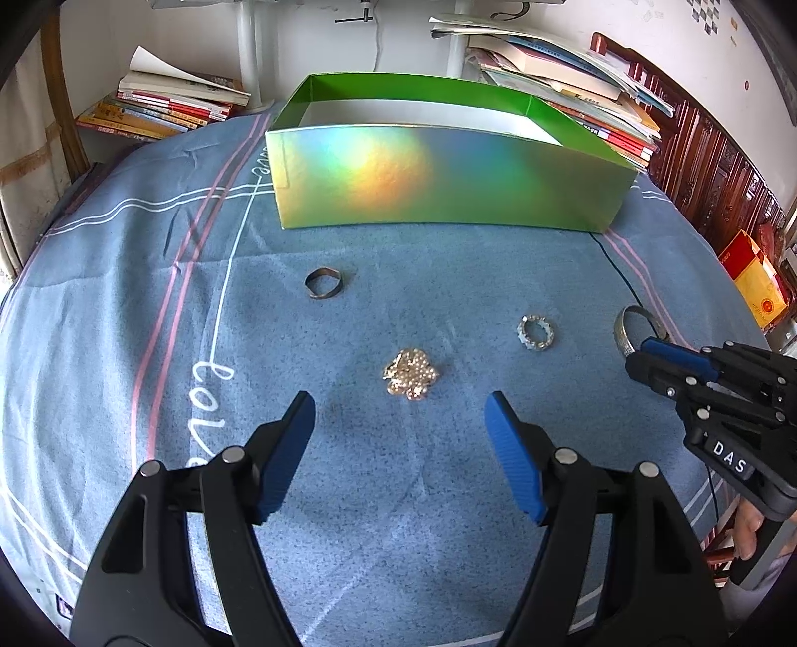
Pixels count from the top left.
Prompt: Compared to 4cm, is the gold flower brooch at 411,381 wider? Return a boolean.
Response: false

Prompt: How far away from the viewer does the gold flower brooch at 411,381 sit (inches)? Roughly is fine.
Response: 5in

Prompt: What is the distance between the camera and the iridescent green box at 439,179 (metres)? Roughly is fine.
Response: 0.18m

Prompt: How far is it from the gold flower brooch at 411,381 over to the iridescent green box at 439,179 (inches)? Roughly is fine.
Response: 5in

